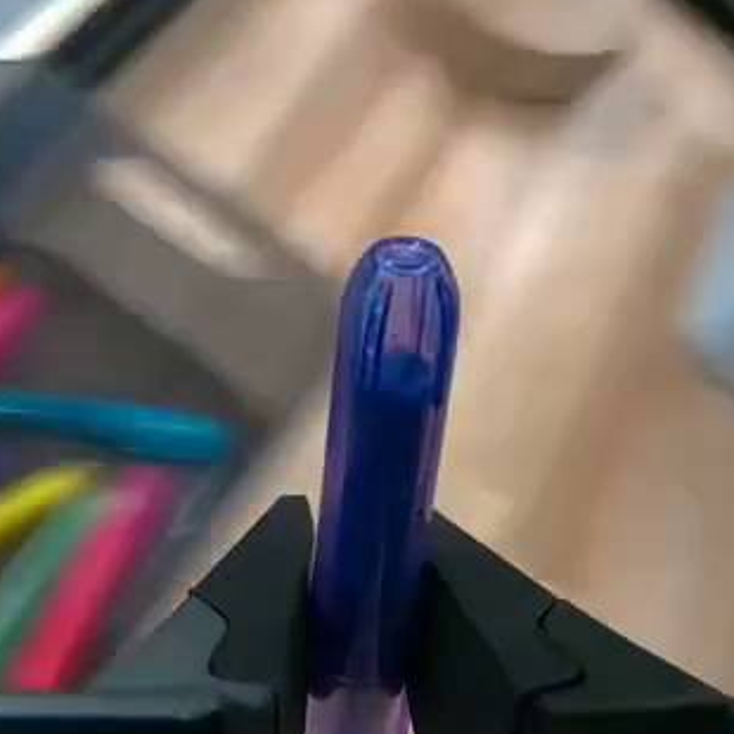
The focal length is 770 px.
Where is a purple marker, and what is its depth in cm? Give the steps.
Location: (377, 505)
Edges: (318, 519), (424, 531)
Apparent span = √((424 - 318)² + (531 - 519)²) = 107 px
Actual span ≈ 1.0 cm
Depth = focal length · actual span / apparent span = 770 · 1.0 / 107 = 7.2 cm
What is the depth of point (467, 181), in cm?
36.4
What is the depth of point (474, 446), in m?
0.317
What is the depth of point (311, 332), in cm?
31.0
